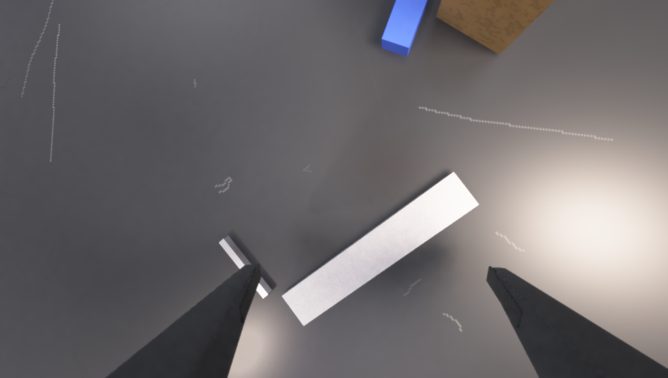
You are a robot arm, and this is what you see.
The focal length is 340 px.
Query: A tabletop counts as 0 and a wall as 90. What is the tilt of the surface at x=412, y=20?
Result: 0°
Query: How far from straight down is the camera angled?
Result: 9°
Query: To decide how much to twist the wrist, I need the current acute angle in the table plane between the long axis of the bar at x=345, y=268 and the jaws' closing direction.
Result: 38°
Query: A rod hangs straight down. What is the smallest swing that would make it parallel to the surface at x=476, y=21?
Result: 0°
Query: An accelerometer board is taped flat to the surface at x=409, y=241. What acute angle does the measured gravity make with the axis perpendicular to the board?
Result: 0°
